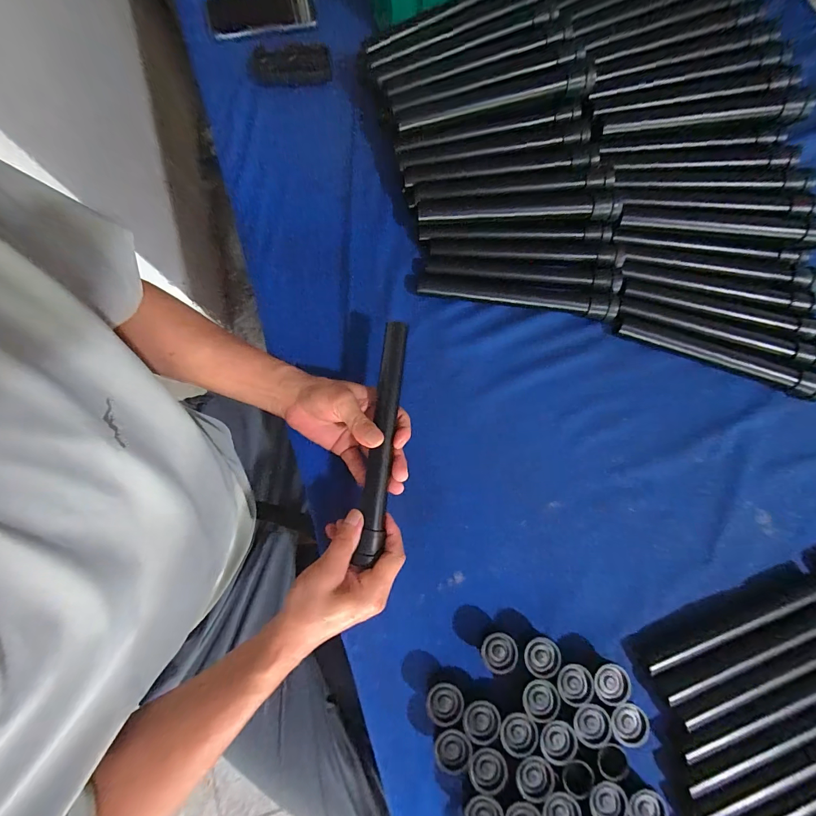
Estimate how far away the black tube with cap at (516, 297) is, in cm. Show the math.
Endpoints: (415, 281), (618, 310)
True span ≈ 26.0 cm
Span in the image = √((618 - 415)² + (310 - 281)²) = 205 px
Focal length ≈ 360 px
Depth = focal length × true span / span in the image = 360 × 26.0 / 205 = 45.7 cm
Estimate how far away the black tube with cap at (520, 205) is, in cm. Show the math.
Endpoints: (417, 209), (621, 205)
True span ≈ 25.6 cm
Span in the image = √((621 - 417)² + (209 - 205)²) = 204 px
Depth = focal length × true span / span in the image = 360 × 25.6 / 204 = 45.2 cm
